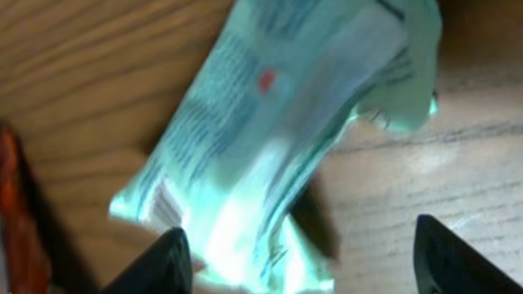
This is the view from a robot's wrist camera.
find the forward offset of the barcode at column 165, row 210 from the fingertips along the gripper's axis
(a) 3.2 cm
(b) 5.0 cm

a

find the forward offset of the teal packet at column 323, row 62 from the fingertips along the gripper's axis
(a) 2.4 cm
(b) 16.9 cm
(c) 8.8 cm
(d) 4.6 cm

a

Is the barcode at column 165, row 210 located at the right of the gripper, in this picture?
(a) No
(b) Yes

a

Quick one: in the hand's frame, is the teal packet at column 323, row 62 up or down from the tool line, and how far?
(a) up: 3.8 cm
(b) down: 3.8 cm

a

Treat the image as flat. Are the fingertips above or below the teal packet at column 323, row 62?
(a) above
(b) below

b

